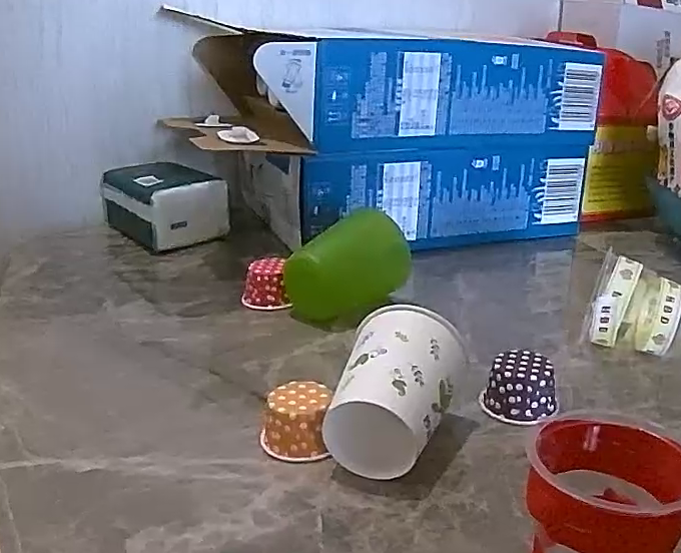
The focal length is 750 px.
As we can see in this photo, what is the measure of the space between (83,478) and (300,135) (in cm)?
37.2

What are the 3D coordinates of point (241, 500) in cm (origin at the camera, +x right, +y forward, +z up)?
(-5.2, 36.4, -11.0)

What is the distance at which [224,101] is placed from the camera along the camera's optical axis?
0.845 m

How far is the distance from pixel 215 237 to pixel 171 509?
42.2cm

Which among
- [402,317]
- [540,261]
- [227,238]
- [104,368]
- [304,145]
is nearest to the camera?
[402,317]

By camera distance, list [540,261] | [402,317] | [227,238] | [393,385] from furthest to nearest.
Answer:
[227,238] → [540,261] → [402,317] → [393,385]

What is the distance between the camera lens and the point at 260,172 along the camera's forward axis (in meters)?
0.741

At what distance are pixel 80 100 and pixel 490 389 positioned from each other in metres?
0.579

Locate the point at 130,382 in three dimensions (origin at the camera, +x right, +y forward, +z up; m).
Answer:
(-0.141, 0.482, -0.066)

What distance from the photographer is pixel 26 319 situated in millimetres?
590

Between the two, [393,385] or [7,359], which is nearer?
[393,385]

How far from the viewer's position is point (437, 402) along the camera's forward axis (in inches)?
14.89

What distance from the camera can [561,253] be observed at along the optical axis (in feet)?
2.339

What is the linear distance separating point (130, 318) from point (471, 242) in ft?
1.098

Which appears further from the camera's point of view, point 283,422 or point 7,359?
point 7,359

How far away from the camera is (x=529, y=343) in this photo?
0.525 m

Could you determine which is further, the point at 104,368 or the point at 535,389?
the point at 104,368

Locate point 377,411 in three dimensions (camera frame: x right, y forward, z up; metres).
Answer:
(0.017, 0.356, -0.065)

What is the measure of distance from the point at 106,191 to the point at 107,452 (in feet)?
1.512

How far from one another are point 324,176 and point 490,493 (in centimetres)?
35.7

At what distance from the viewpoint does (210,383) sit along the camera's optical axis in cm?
48.0

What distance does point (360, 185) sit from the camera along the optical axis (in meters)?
0.663

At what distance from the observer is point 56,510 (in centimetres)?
35.7
